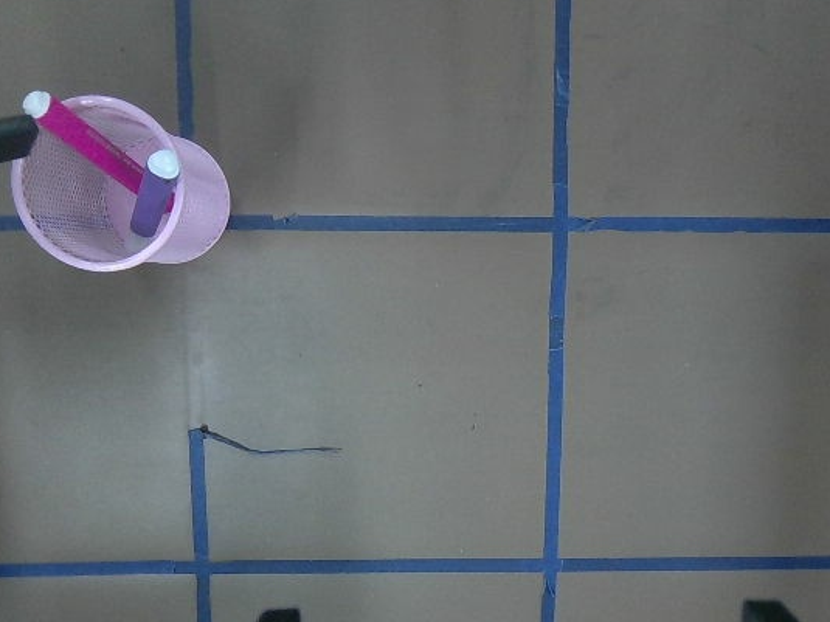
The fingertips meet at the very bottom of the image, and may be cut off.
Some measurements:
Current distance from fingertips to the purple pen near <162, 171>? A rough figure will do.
Approximately 299mm

